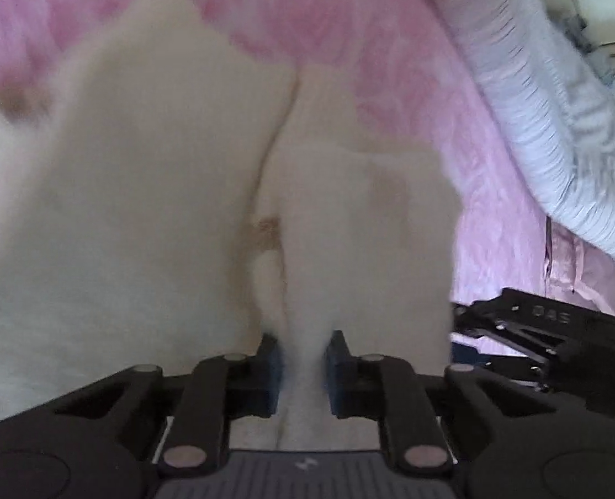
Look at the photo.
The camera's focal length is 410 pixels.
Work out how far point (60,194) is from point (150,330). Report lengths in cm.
6.6 centimeters
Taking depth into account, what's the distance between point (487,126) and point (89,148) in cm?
56.7 centimeters
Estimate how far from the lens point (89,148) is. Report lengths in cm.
14.2 centimeters
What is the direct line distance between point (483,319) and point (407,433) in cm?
18.3 centimeters
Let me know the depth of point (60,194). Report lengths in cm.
13.3 centimeters
